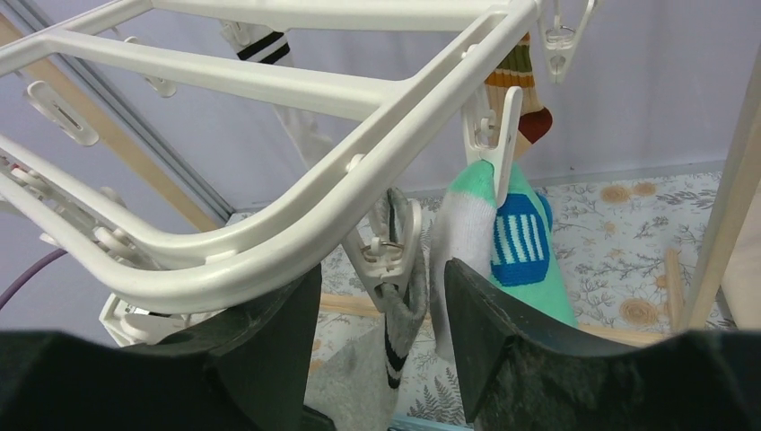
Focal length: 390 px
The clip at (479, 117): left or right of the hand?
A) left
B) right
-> B
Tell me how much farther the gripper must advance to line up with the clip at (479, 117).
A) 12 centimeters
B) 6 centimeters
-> B
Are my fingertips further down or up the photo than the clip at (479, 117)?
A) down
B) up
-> A
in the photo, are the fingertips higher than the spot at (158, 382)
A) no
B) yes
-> B
